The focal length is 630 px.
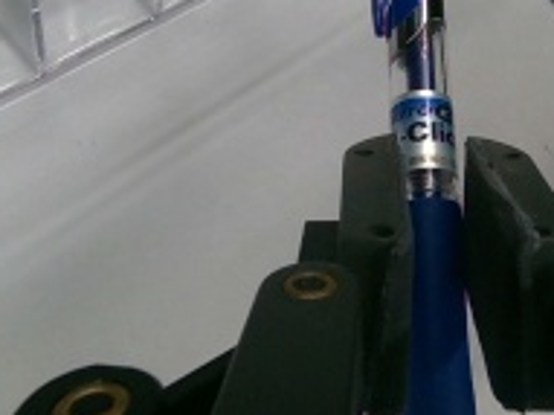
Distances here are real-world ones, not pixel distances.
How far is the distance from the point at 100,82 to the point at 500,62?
0.514 feet

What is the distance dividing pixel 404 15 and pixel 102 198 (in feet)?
0.38

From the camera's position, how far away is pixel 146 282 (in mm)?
189

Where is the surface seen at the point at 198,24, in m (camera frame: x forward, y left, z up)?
(0.222, 0.026, 0.063)

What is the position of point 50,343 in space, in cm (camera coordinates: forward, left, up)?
(17.9, 5.8, -3.5)

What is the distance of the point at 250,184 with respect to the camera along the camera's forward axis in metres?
0.21

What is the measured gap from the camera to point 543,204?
0.276 ft

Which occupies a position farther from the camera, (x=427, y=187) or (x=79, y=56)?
(x=79, y=56)

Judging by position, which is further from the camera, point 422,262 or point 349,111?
point 349,111

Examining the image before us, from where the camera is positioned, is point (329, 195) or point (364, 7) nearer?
point (329, 195)

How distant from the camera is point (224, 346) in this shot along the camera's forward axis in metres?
0.19

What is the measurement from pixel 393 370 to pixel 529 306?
20 millimetres

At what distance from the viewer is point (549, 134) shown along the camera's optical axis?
0.25m

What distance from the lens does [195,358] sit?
0.18 meters

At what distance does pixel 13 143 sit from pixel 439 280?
14.2cm

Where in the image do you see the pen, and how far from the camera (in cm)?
[422,13], 10.9 cm

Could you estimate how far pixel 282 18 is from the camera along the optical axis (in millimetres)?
231

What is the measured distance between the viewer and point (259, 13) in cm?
23.0
